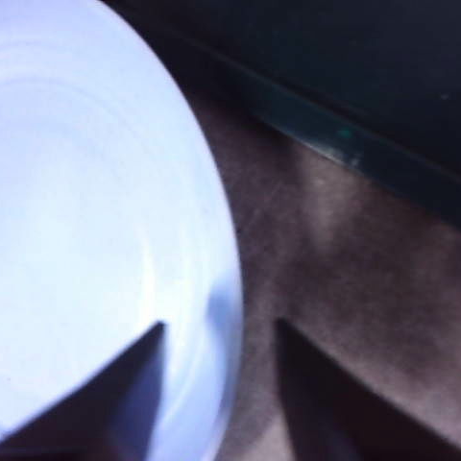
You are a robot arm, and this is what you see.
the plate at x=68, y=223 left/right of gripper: Left
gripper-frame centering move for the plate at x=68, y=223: 5.0 cm left, then 2.3 cm up
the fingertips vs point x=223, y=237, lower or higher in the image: Lower
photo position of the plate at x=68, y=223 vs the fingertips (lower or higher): Higher
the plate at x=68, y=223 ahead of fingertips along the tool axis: 2.9 cm
